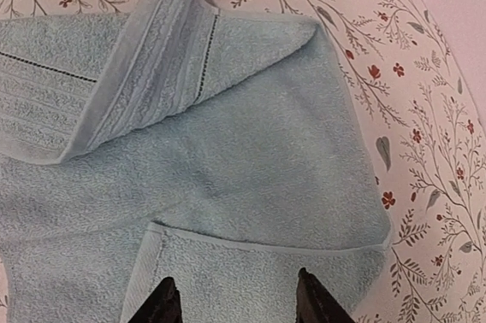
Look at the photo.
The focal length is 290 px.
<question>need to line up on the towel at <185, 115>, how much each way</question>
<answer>0.036 m left, 0.015 m up</answer>
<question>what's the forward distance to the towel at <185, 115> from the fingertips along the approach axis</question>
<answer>approximately 0.133 m</answer>
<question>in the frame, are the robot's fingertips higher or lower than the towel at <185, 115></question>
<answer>lower</answer>
